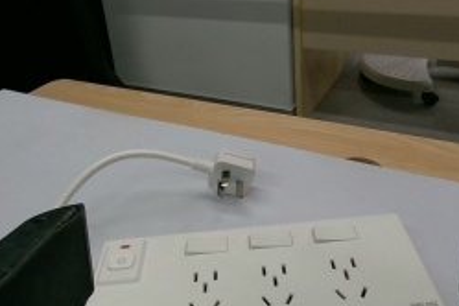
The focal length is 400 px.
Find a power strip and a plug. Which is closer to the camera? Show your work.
Power strip: pixel (316, 286), depth ≈ 24.2 cm
Plug: pixel (233, 172), depth ≈ 33.8 cm
Comparison: 24.2 < 33.8
Closer: power strip
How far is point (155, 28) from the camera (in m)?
1.707
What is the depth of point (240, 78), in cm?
166.1
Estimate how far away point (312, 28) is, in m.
1.467
